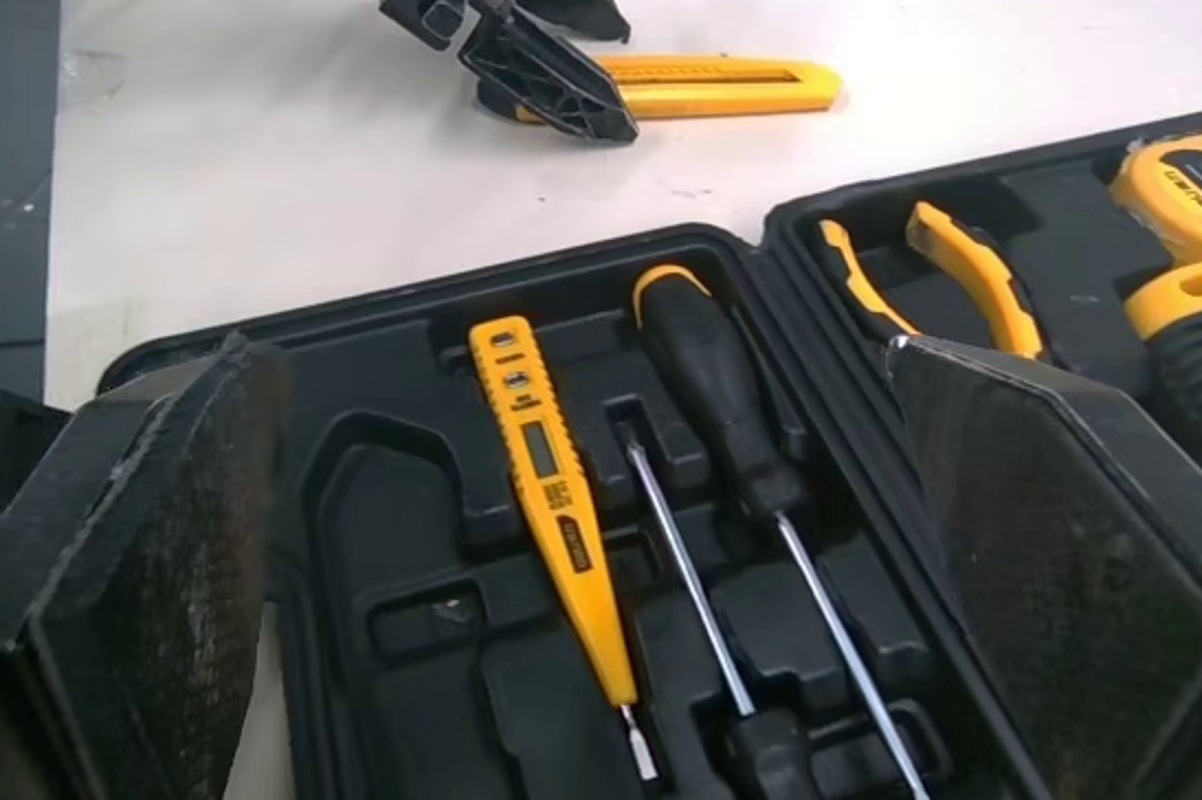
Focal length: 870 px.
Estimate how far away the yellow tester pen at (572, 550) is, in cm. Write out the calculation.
Physical size ~ 12.2 cm
Endpoints: (496, 321), (648, 778)
Apparent size = sqrt((648 - 496)**2 + (778 - 321)**2) = 482 px
Distance from the camera = focal length * physical size / apparent size = 870 * 12.2 / 482 = 22.0 cm
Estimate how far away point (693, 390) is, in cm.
22.9
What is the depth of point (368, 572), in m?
0.212
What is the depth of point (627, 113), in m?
0.317
